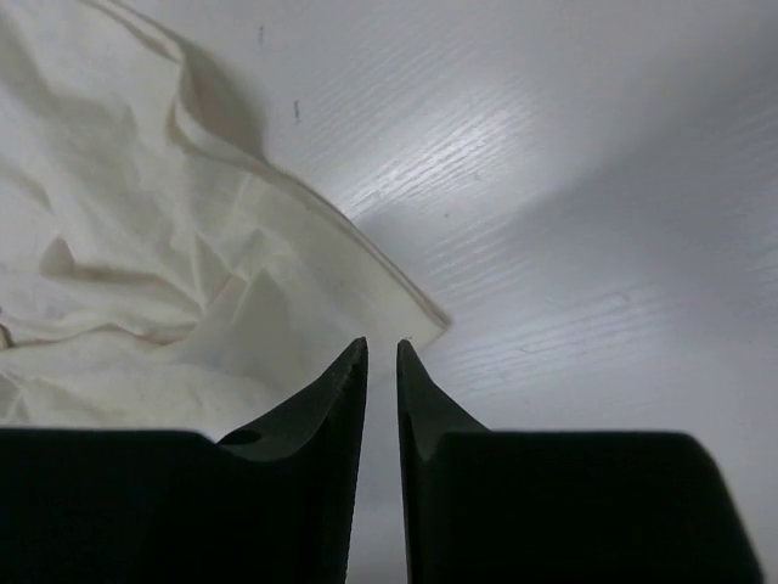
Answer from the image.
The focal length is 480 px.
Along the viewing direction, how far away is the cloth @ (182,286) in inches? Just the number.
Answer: 11.8
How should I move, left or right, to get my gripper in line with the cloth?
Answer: left
